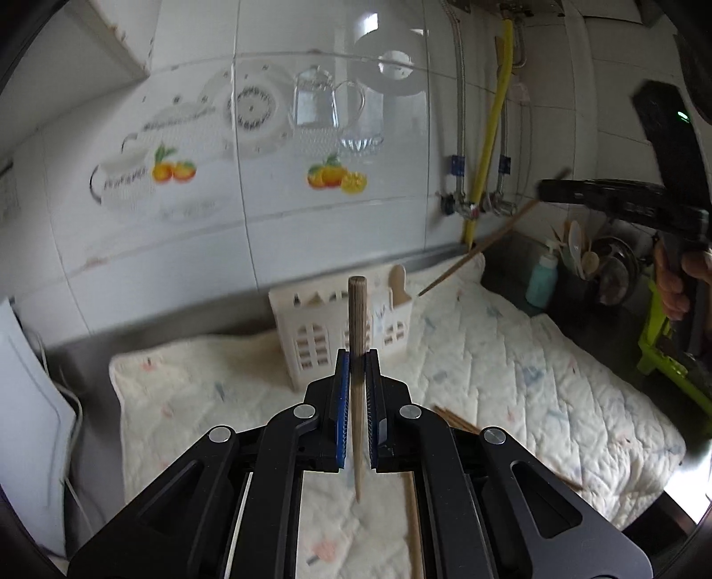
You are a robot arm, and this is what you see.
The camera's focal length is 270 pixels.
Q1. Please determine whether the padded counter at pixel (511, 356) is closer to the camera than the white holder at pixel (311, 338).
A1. no

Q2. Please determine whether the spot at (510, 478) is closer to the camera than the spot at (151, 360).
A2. yes

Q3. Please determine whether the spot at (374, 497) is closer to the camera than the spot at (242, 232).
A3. yes

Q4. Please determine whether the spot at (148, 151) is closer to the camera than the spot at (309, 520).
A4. no

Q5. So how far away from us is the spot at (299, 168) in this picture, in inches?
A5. 14.5 inches

